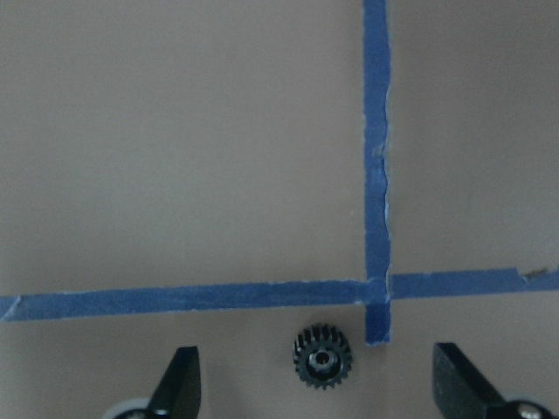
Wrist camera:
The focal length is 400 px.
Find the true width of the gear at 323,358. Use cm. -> About 2 centimeters across.
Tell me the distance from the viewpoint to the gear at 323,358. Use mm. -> The gear at 323,358 sits about 156 millimeters away.
